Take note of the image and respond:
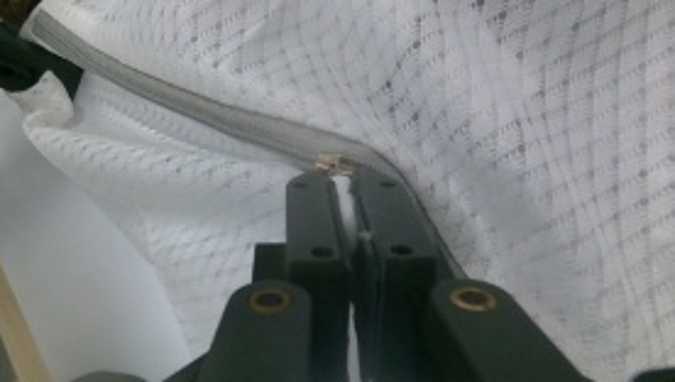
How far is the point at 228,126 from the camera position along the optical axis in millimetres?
172

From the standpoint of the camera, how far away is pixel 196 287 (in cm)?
18.3

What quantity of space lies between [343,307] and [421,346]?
13mm

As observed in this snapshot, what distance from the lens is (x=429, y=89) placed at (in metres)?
0.149

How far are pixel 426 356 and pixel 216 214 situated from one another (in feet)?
0.389

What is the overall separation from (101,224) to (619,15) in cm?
21.5

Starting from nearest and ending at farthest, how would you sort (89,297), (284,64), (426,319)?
1. (426,319)
2. (284,64)
3. (89,297)

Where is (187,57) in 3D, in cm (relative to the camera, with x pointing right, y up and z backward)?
(-5.0, 4.4, -17.2)

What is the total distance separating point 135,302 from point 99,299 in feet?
0.075

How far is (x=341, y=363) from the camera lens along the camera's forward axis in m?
0.082

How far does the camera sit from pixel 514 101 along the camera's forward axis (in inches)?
5.73

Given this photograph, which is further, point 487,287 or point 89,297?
point 89,297

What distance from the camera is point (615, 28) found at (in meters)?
0.142

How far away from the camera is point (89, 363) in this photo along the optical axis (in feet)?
0.680

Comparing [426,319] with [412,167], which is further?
[412,167]

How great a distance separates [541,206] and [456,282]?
2.96 inches

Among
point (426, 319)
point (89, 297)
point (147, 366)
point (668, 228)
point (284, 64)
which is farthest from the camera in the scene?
point (89, 297)

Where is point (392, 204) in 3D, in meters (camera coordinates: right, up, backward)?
(0.010, -0.002, -0.097)

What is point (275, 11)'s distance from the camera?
0.523 ft

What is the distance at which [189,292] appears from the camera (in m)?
0.184

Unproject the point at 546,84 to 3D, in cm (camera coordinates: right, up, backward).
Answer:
(5.5, 2.8, -14.5)

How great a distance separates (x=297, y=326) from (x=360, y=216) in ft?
0.114

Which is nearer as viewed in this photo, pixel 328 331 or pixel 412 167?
pixel 328 331
